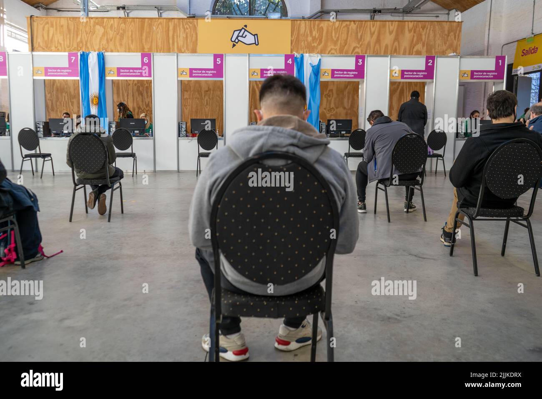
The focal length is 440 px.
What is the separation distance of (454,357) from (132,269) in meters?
2.04

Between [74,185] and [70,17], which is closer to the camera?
[74,185]

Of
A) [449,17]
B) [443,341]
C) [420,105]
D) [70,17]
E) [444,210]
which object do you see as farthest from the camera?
[449,17]

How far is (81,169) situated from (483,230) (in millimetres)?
3917

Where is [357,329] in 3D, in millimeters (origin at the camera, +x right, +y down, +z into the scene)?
(408, 611, 2062)

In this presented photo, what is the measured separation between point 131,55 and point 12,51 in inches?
92.0

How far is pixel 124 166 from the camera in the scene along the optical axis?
29.5 feet

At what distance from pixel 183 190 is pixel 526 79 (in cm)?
910

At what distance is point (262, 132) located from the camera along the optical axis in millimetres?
1306

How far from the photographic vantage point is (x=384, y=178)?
450cm

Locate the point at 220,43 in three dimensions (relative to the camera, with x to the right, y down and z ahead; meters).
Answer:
(-1.11, -3.40, 9.55)

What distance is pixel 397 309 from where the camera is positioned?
90.4 inches

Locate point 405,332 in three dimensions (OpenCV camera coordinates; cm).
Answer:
(62, 62, 202)

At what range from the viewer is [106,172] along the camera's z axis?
4371 millimetres

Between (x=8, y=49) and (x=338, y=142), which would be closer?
(x=338, y=142)

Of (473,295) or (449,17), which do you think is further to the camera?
(449,17)

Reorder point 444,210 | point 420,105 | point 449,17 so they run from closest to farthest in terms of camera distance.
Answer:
point 444,210 < point 420,105 < point 449,17

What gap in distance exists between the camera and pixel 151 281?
272 centimetres

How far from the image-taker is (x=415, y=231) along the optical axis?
4.09m

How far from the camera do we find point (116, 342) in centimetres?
190

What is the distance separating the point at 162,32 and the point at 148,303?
862 centimetres

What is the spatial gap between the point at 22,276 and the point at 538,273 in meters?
3.32

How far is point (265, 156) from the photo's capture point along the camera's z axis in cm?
117
